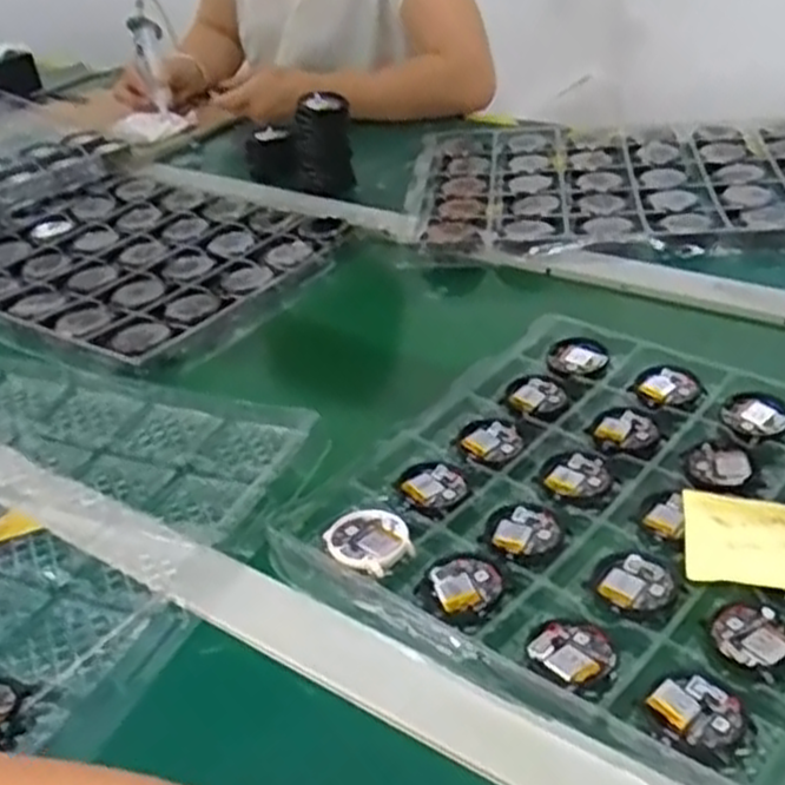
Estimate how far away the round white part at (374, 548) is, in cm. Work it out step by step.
Edges: (324, 543), (413, 543)
Physical size ≈ 5.0 cm
Apparent size = 413 − 324 = 89 px
Focal length ≈ 930 px
Depth = focal length × physical size / apparent size = 930 × 5.0 / 89 = 52.2 cm
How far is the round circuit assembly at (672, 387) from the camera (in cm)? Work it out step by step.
Edges: (632, 385), (704, 391)
Physical size ≈ 4.9 cm
Apparent size = √((704 − 632)² + (391 − 385)²) = 72 px
Depth = focal length × physical size / apparent size = 930 × 4.9 / 72 = 63.3 cm
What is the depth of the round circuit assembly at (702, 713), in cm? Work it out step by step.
Edges: (654, 686), (739, 747)
Physical size ≈ 4.7 cm
Apparent size = √((739 − 654)² + (747 − 686)²) = 105 px
Depth = focal length × physical size / apparent size = 930 × 4.7 / 105 = 41.6 cm
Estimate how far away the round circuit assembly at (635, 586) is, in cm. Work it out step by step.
Edges: (594, 586), (676, 586)
Physical size ≈ 4.3 cm
Apparent size = 676 − 594 = 82 px
Depth = focal length × physical size / apparent size = 930 × 4.3 / 82 = 48.8 cm
